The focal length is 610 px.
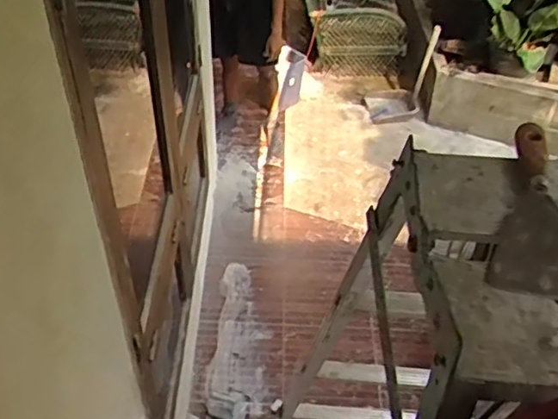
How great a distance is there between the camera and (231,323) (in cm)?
267.5

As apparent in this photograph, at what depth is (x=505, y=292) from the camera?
17.66 inches

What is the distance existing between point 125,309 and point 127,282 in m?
0.065

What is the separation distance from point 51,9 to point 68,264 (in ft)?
1.306

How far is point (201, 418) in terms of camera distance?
7.595ft

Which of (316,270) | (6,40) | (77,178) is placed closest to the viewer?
(6,40)

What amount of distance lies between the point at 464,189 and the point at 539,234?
0.074 metres

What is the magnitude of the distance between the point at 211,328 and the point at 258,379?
0.310 metres

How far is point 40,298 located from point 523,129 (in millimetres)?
692

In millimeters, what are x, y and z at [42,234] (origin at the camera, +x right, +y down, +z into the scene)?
(-350, 38, 905)

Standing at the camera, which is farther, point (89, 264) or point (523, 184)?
point (89, 264)

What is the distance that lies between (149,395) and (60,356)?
65.2cm

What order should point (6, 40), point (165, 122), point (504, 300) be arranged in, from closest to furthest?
point (504, 300)
point (6, 40)
point (165, 122)

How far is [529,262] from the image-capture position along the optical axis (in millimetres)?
471

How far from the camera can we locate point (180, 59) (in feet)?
8.126

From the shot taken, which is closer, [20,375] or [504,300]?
[504,300]

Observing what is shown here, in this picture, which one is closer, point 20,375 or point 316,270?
point 20,375

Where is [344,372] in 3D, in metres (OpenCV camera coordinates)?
(0.112, 0.278, 1.048)

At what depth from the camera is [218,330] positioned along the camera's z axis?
2638 millimetres

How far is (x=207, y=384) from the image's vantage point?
2434mm

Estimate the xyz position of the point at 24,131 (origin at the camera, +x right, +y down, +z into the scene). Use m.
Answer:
(-0.342, -0.105, 0.821)

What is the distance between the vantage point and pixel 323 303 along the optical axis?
278.7 centimetres

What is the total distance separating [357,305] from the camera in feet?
2.586
